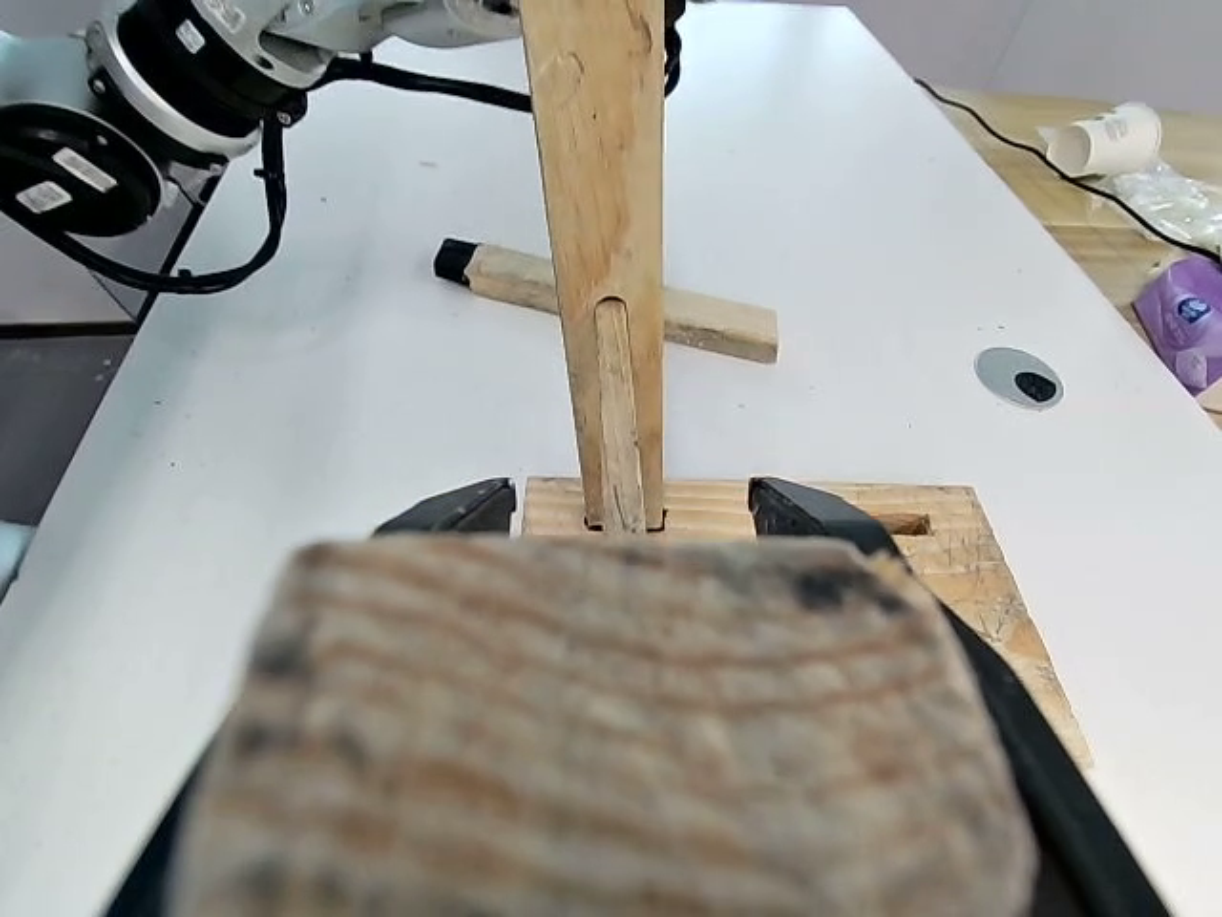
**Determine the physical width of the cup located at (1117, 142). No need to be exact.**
About 6cm

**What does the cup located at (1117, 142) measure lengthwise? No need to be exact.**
About 12cm

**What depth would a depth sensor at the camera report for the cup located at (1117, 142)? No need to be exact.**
About 57cm

